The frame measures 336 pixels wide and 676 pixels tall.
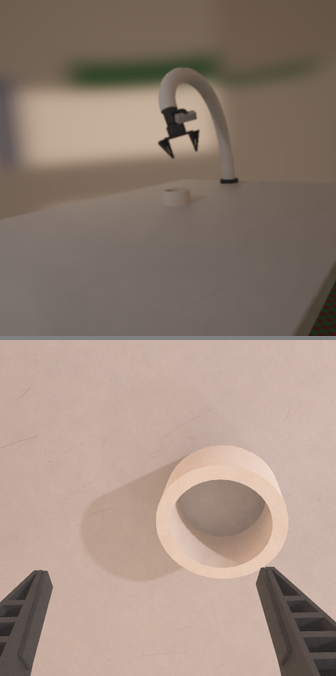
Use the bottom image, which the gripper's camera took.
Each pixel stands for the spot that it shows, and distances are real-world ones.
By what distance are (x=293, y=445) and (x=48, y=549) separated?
25.7 centimetres

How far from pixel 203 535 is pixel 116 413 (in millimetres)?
132

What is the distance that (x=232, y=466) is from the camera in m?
0.232

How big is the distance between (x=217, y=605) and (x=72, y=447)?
213 mm

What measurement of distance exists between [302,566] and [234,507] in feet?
0.285

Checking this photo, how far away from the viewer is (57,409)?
0.923ft

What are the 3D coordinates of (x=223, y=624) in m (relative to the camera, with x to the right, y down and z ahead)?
(0.059, 0.124, 0.361)

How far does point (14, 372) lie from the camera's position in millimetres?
273

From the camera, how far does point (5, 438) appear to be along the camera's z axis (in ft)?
0.987

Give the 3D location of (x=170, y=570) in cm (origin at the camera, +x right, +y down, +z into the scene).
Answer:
(0.2, 6.3, 33.9)

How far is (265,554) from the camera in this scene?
259 mm

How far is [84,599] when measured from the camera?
0.376 metres

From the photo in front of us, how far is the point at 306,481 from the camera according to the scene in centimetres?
27.8

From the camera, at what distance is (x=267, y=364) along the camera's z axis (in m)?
0.244

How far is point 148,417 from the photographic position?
10.76 inches

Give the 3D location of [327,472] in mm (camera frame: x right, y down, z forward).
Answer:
(127, -28, 272)

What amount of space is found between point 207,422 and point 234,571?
120 millimetres
